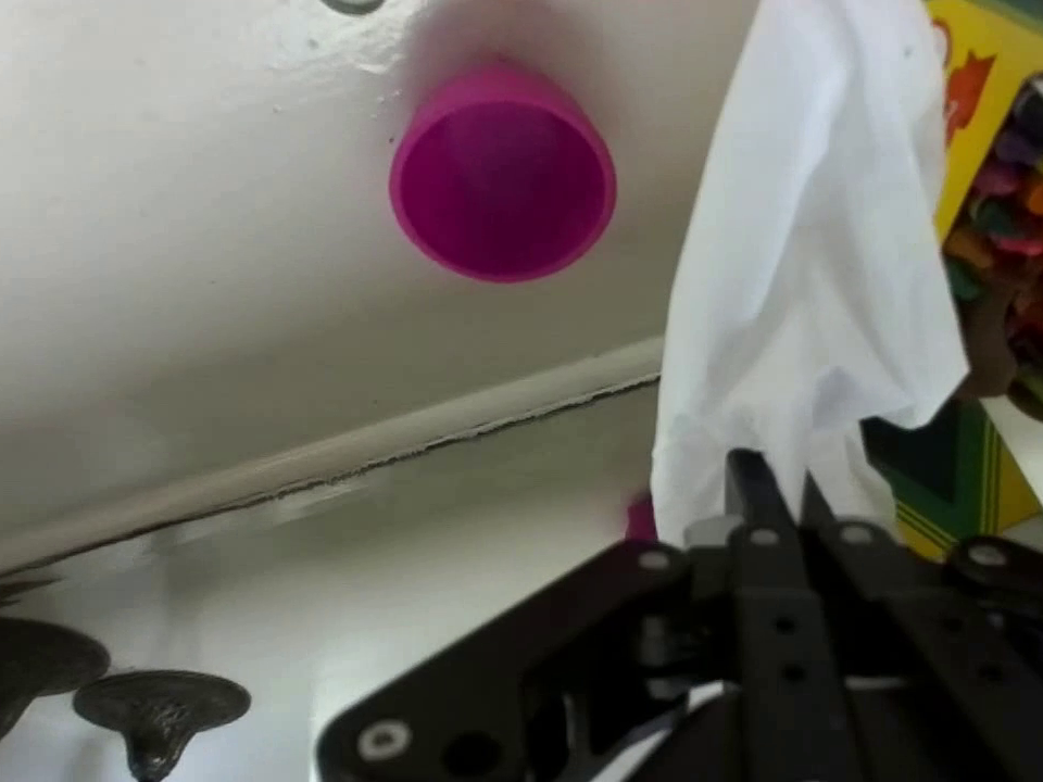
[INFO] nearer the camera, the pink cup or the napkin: The napkin.
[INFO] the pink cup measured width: 59 millimeters.
